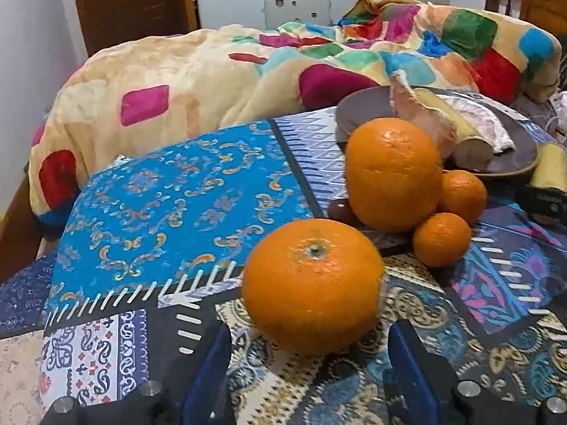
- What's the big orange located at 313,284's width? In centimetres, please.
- Approximately 5.6 centimetres
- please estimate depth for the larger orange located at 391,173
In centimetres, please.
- Approximately 15.1 centimetres
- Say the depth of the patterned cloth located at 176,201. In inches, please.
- Approximately 8.9 inches
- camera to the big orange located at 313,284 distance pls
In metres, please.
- Approximately 0.116 metres
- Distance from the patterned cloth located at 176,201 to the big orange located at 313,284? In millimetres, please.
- Approximately 158 millimetres
